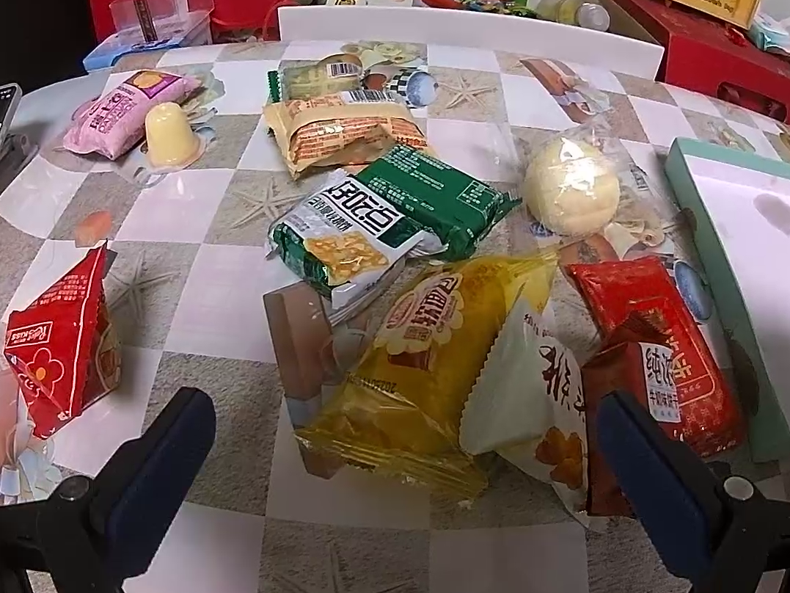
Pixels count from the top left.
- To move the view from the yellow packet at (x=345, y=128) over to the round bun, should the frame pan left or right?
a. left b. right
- b
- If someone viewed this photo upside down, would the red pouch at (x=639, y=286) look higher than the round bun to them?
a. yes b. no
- a
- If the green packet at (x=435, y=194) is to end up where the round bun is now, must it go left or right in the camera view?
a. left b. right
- b
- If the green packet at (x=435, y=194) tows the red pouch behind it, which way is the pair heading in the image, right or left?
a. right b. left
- b
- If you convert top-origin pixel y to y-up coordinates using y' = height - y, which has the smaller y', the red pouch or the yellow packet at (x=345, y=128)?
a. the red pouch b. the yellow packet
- a
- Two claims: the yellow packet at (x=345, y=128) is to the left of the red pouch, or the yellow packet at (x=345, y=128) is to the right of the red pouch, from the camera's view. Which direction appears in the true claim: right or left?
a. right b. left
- b
